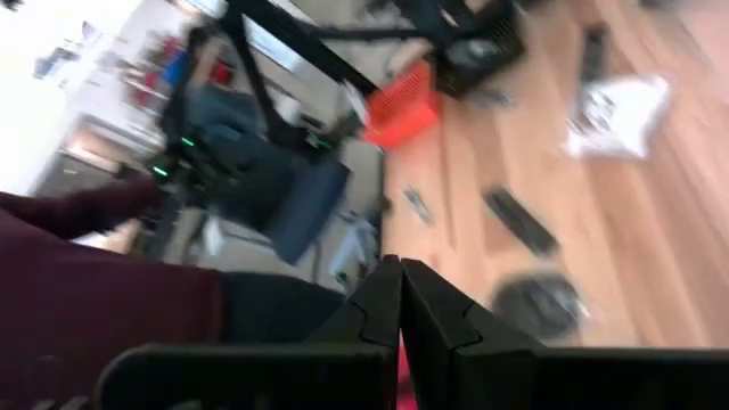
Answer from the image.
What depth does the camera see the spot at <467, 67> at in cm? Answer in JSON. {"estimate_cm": 56.4}
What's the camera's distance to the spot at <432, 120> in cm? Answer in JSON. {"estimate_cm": 64.1}
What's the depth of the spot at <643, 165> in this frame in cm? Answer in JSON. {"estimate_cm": 36.4}
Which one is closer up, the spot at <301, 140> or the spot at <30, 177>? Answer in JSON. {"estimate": "spot at <301, 140>"}
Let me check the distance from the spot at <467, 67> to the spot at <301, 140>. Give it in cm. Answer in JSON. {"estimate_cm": 47.2}
